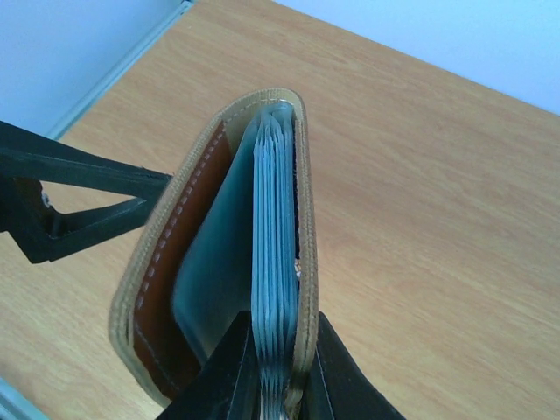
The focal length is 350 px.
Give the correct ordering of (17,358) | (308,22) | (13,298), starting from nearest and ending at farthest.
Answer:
(17,358) → (13,298) → (308,22)

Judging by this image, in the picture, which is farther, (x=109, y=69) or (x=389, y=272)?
(x=109, y=69)

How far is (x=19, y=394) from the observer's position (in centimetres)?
39.2

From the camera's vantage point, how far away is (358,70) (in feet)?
1.840

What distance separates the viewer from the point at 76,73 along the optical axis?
570 millimetres

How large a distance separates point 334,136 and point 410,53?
0.698 feet

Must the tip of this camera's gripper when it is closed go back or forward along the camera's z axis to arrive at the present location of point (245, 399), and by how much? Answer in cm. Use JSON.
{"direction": "back", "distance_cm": 3.2}

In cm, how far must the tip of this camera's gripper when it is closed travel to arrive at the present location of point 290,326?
2.7

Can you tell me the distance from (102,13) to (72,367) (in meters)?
0.535

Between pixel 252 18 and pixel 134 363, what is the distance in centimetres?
65.8

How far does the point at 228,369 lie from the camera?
63mm

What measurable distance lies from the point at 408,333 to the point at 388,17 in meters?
0.472

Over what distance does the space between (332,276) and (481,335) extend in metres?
0.185

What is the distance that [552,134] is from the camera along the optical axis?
0.503 m

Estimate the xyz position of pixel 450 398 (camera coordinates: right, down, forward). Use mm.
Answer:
(191, 212, 377)

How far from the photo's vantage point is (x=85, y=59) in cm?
57.2

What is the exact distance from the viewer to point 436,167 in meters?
0.488

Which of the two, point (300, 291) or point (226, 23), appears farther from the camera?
point (226, 23)

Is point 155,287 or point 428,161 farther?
point 428,161

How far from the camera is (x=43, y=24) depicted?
0.492m

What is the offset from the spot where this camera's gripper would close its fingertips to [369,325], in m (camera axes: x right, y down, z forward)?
(0.109, 0.107, 0.313)

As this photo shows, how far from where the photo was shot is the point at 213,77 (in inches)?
22.20

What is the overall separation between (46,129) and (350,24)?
0.543 metres

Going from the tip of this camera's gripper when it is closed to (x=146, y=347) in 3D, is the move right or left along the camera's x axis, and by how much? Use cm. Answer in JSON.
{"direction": "left", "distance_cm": 2.9}

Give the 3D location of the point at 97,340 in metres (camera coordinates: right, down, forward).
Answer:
(-0.217, 0.161, 0.411)

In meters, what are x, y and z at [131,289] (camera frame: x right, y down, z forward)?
(-0.031, 0.017, 0.072)

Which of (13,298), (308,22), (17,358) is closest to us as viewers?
(17,358)
